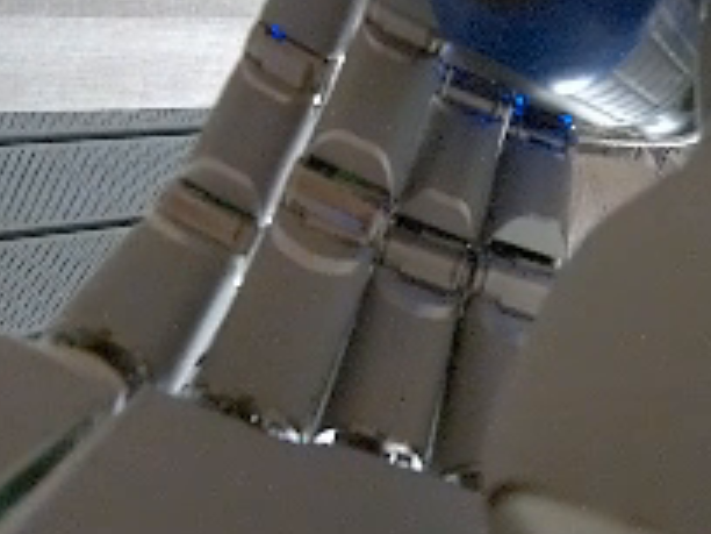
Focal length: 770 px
How far into the scene is point (489, 291), counting from the camera? I need it in cm. Just the number.
Answer:
11.6
Check the photo: how much farther is point (538, 151) than point (514, 15)? I need it in cm. Just the number.
Answer:
2.7
Which is the more distant of point (64, 54) and point (385, 1)?
Answer:
point (64, 54)
What depth does the camera see point (256, 326) at? I need it in cm. Just the number.
Answer:
10.0
Give me the range from the camera to point (524, 287). I need it in cm. Just the number.
Answer:
11.7
